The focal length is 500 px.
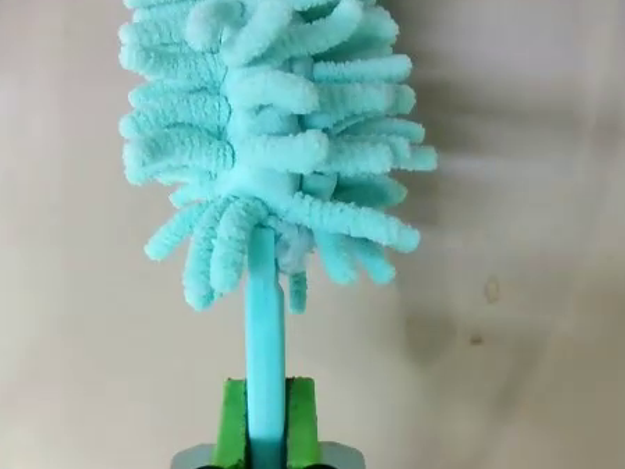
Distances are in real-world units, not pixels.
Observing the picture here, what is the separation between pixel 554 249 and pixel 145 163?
164 millimetres

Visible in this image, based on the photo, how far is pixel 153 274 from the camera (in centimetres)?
27.1

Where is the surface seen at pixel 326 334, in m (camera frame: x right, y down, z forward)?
(0.007, 0.048, 0.239)

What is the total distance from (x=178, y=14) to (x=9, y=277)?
0.298m

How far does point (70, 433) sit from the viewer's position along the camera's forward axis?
33.2cm

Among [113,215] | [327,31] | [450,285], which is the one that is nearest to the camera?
[327,31]

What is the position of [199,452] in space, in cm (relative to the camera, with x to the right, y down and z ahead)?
(-2.7, 5.3, 11.1)

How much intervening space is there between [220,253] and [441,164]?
126 millimetres

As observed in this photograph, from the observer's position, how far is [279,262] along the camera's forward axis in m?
0.120

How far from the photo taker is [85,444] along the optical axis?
12.88 inches

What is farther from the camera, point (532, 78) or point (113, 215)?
point (113, 215)

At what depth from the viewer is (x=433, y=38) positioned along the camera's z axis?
196 millimetres

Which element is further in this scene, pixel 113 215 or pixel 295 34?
pixel 113 215

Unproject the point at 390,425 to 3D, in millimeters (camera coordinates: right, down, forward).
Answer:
(40, 93, 235)

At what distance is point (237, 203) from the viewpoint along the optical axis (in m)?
0.113

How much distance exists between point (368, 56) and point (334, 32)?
12 mm

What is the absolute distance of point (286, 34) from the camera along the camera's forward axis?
0.107 m

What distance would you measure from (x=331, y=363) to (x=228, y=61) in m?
0.170

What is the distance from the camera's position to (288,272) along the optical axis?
0.402 feet

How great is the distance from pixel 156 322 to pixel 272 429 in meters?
0.179

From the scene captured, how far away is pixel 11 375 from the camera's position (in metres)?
0.348

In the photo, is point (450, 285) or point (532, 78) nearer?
point (532, 78)

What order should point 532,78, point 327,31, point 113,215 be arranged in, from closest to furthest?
1. point 327,31
2. point 532,78
3. point 113,215
